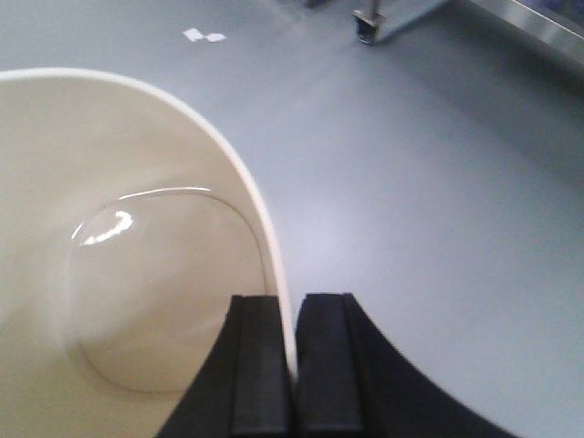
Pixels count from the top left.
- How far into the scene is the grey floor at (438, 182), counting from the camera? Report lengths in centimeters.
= 128.1
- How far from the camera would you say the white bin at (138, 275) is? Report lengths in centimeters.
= 22.8
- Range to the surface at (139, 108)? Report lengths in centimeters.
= 16.4
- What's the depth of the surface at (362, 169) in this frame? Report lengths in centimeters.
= 128.6
